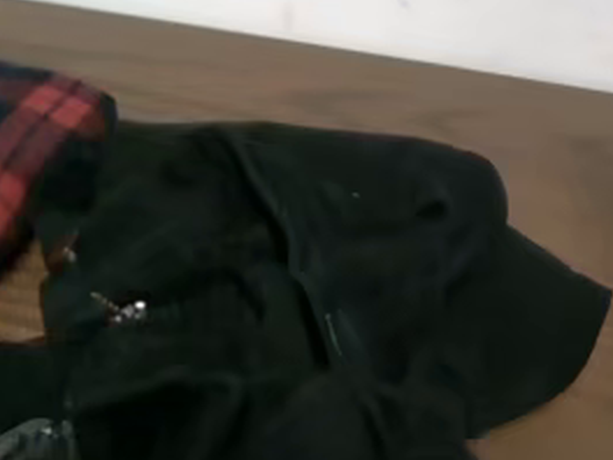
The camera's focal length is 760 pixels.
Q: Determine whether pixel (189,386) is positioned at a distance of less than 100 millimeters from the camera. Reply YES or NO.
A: NO
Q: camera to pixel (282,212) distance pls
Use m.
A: Around 0.275 meters
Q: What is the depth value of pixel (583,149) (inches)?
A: Around 19.9 inches
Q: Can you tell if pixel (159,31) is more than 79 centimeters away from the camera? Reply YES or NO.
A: NO
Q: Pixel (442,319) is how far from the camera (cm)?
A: Around 28.6 centimeters
